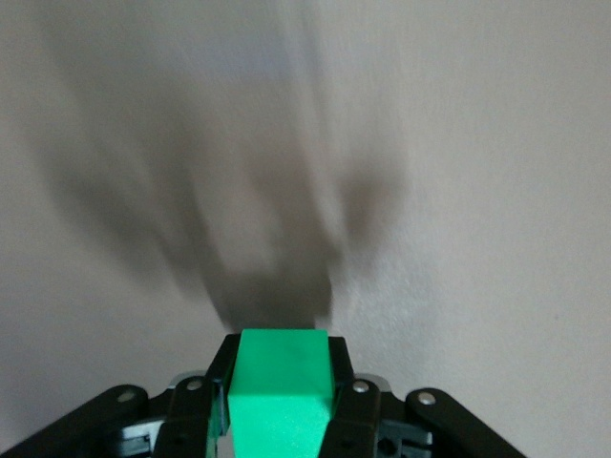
Tell me the distance between pixel 230,358 and pixel 434,246.
[A] 0.095m
[B] 0.028m
[C] 0.051m
[D] 0.015m
Answer:
[A]
which is nearer, pixel 351,354 or pixel 169,70
[A] pixel 169,70
[B] pixel 351,354
Answer:
[A]
What's the camera depth reading for pixel 434,246?
[A] 0.747m
[B] 0.445m
[C] 0.265m
[D] 0.158m
Answer:
[D]
Distance of pixel 578,142 from the lens?
[A] 0.140m
[B] 0.061m
[C] 0.040m
[D] 0.092m
Answer:
[A]
how far away is pixel 230,358 from the camera in this shot
[A] 0.302m
[B] 0.138m
Answer:
[B]
Please report the distance between the lens and pixel 82,73.
[A] 0.397m
[B] 0.231m
[C] 0.681m
[D] 0.135m
Answer:
[D]
Pixel 271,221 — depth?
[A] 0.056m
[B] 0.034m
[C] 0.093m
[D] 0.155m
Answer:
[D]
